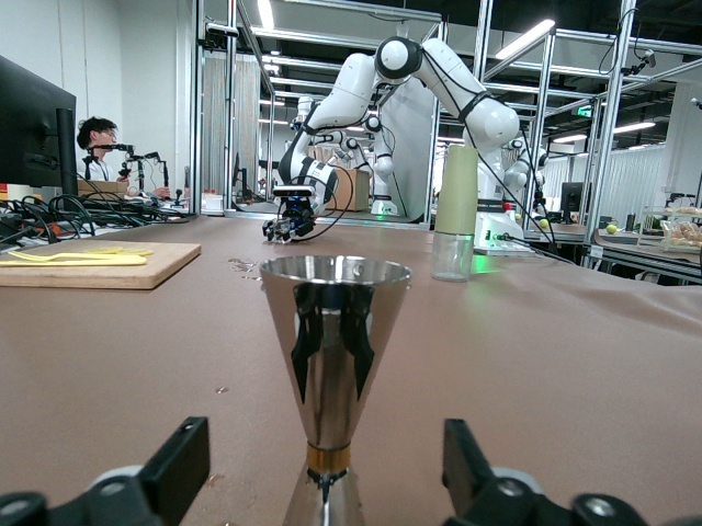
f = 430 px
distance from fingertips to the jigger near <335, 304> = 7.4 cm.
